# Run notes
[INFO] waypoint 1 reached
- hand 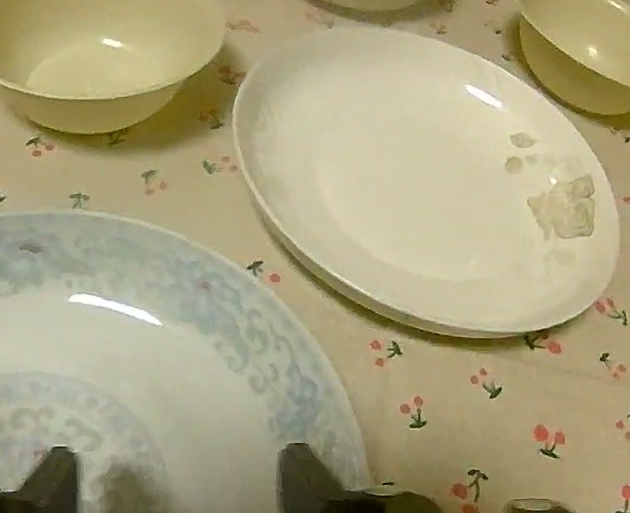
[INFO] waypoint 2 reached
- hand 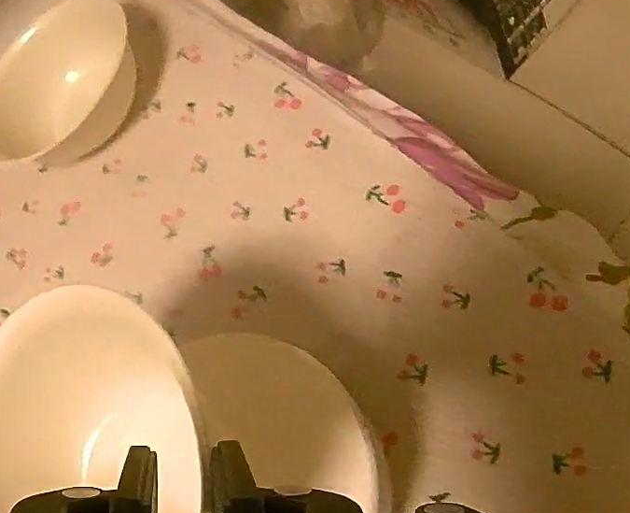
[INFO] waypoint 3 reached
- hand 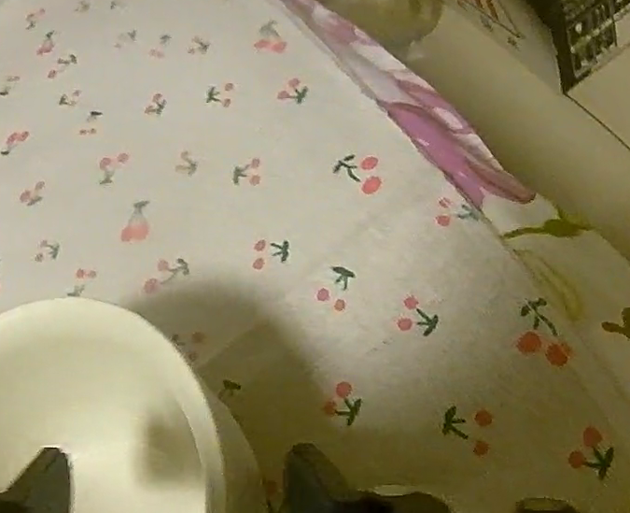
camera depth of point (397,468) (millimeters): 169
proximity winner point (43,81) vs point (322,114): point (322,114)
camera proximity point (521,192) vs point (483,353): point (483,353)
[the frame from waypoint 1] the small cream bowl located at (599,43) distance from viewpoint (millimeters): 406
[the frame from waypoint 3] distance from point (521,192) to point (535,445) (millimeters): 76
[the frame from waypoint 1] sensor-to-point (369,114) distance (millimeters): 327
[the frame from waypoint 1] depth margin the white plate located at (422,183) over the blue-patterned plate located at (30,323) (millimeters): 96
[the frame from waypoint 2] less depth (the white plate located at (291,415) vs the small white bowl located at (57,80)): white plate
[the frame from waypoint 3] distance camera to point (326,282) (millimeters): 201
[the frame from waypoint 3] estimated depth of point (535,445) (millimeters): 158
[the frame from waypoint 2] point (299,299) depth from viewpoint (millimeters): 283
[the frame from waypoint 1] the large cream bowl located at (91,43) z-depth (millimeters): 313
